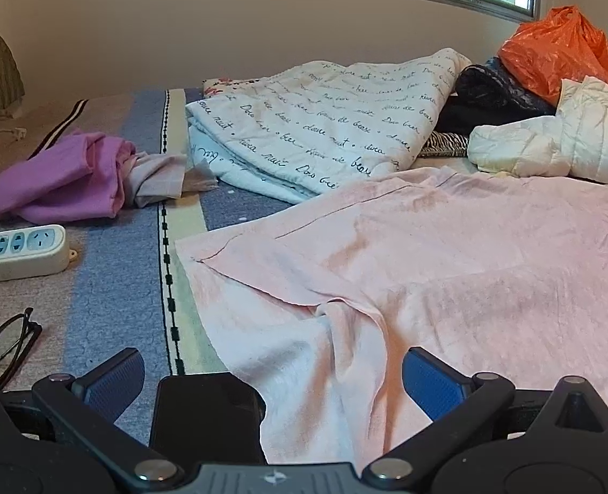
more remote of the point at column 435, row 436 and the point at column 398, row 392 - The point at column 398, row 392
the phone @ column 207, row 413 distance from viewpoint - 0.262 metres
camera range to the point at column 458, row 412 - 0.078 metres
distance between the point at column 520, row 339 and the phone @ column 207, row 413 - 0.249 metres
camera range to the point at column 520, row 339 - 0.288 metres
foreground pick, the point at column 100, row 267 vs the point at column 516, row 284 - The point at column 516, row 284
